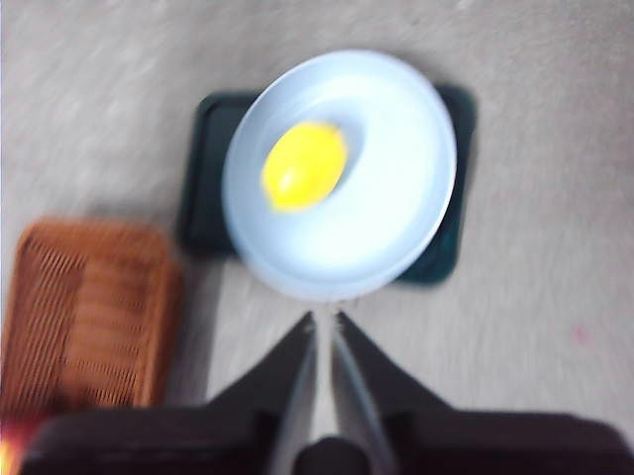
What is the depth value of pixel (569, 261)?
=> About 0.307 metres.
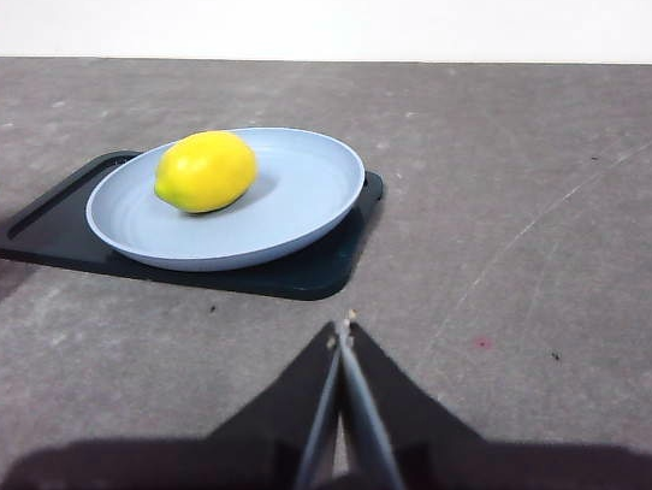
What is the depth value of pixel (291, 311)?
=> About 0.328 metres.
